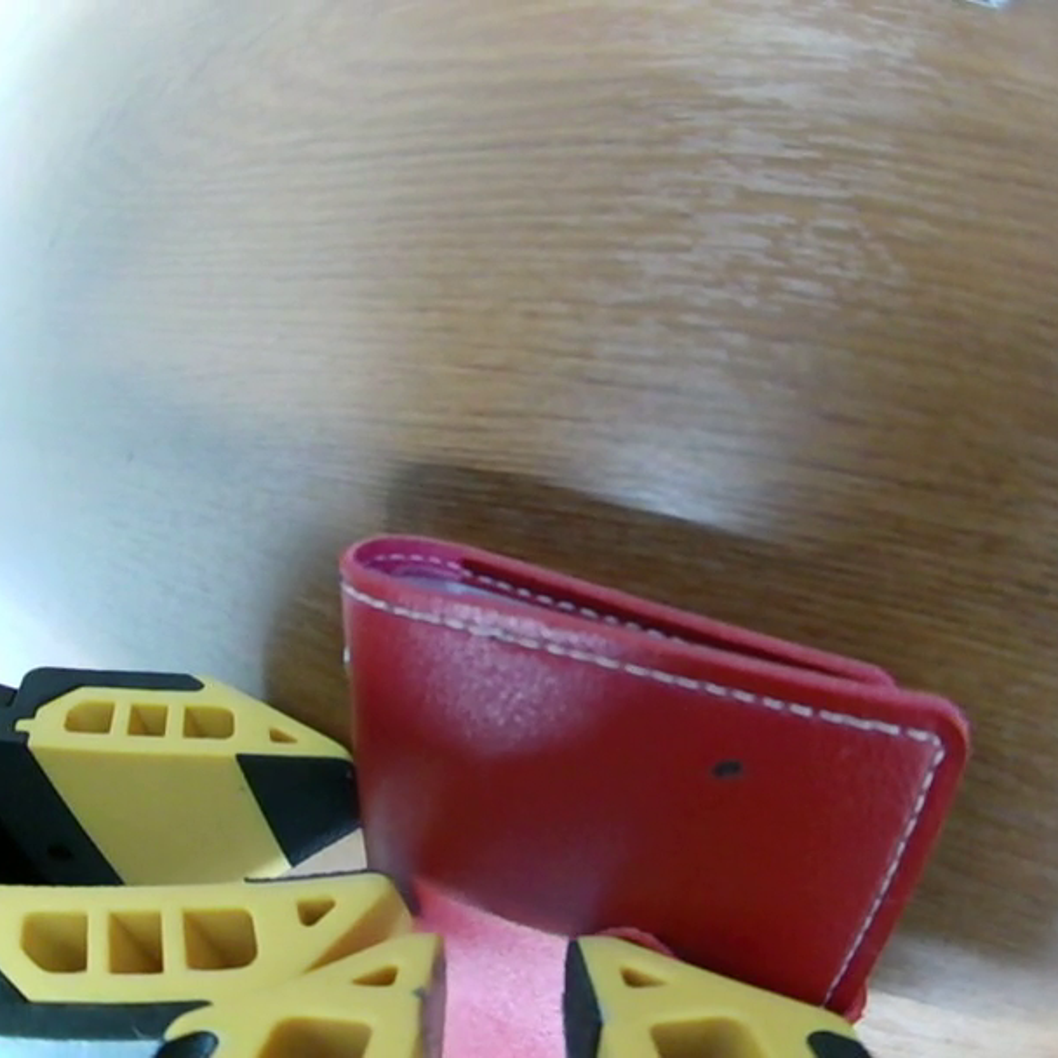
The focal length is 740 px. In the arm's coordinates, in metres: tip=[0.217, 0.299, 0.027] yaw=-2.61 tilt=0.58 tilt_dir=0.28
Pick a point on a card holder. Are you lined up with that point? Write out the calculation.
Card holder: pixel (637, 783)
Going straight down, the gripper lands at: (557, 934)
Gap right in the picture ≈ 0.010 m
Gap up in the picture ≈ 0.028 m
Picture right, in the arm's axes = (cos(yaw), sin(yaw)) = (cos(-2.61), sin(-2.61)) = (-0.862, -0.507)
Picture up, in the arm's axes = (-sin(yaw), cos(yaw)) = (0.507, -0.862)
Move = gap right · picture right + gap up · picture up = 0.010 · (-0.862, -0.507) + 0.028 · (0.507, -0.862) = (0.006, -0.029) m
Goal = tip + move = (0.217, 0.299) + (0.006, -0.029) = (0.223, 0.270) m
Distance to move = √(0.006² + (-0.029)²) = 0.030 m
Lined up (within 0.02 m)? 0.030 ≥ 0.02, so no
